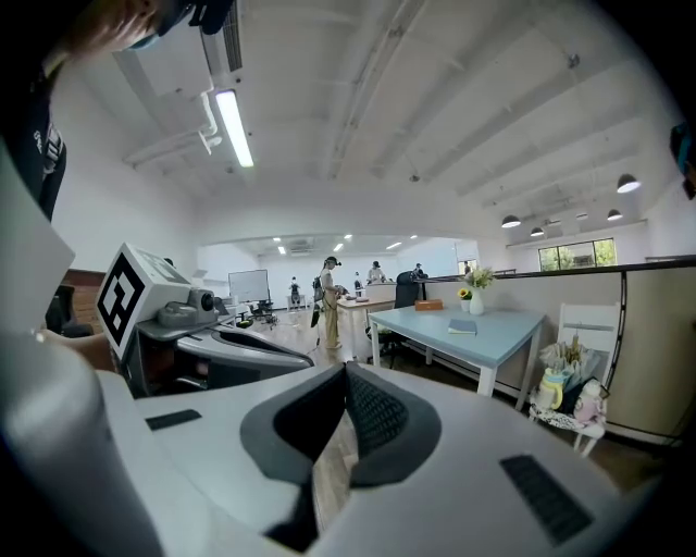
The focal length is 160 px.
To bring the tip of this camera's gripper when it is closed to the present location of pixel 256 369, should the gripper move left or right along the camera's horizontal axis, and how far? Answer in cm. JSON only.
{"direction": "left", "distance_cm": 5.5}

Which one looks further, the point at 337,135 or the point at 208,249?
the point at 208,249

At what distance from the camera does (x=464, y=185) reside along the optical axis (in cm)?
365.5

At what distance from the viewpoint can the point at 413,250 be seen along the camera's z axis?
6116 millimetres

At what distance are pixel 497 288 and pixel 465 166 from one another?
3.847 meters

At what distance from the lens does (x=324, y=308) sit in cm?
260.3

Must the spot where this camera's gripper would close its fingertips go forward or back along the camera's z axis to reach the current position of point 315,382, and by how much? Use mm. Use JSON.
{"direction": "back", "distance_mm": 28}

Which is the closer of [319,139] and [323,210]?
[319,139]

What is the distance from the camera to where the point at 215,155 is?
171.7 cm

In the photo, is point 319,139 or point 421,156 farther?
point 421,156

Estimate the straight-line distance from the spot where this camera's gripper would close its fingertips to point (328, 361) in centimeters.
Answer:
230.6

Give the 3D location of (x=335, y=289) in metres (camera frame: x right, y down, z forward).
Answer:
(-0.180, 0.124, 2.609)

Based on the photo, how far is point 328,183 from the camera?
3.164m

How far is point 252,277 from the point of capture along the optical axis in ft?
13.684

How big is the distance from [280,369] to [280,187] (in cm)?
366.4

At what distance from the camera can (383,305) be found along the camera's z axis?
2.335 m

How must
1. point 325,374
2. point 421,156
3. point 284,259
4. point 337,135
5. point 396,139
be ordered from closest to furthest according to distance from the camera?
point 325,374 → point 337,135 → point 396,139 → point 421,156 → point 284,259

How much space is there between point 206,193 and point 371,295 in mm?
3923

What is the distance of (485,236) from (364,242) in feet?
13.428

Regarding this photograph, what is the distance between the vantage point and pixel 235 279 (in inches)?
159.58

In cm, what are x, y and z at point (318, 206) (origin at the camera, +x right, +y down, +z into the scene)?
(-58.2, -154.5, 312.7)

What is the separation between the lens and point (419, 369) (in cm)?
166.4

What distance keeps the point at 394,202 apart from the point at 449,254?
3720mm

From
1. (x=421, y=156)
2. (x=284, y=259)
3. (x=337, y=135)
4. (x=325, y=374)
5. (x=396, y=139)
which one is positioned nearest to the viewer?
(x=325, y=374)

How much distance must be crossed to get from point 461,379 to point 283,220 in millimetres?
3628

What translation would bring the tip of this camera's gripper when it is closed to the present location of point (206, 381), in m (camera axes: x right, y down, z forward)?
(-0.090, 0.015, -0.025)

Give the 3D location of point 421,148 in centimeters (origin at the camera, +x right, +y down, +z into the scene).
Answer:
(145.3, -260.6, 250.9)
